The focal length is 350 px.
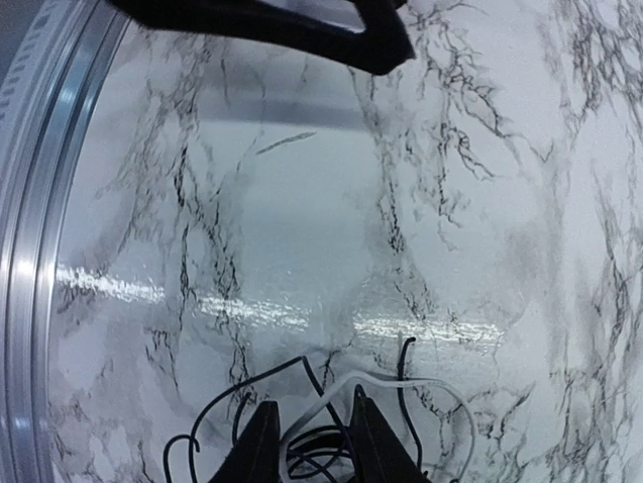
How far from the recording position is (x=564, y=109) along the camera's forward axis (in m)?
0.158

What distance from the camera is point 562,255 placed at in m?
0.146

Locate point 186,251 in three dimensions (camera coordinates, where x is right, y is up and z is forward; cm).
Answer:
(-6.2, -0.4, 15.2)

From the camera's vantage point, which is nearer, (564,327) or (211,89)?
(564,327)

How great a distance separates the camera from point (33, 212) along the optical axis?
0.160 m

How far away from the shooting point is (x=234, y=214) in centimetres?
15.4

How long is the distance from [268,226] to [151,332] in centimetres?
7.5

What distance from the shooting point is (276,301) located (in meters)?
0.147

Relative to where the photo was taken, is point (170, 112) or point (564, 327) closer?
point (564, 327)

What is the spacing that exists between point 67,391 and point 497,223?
0.238 metres

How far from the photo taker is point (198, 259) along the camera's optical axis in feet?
0.495

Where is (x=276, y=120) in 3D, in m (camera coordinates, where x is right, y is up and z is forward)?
(-0.022, 0.058, 0.160)

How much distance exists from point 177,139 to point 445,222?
0.136 meters

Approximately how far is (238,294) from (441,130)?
122mm

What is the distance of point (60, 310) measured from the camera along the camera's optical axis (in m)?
0.149

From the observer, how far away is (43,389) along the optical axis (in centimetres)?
14.3

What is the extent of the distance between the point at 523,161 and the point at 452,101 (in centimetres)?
4.7

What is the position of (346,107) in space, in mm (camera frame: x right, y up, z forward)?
(12, 65, 160)

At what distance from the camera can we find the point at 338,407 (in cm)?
13.9

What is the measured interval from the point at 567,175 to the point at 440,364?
0.120m

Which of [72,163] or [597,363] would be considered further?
[72,163]
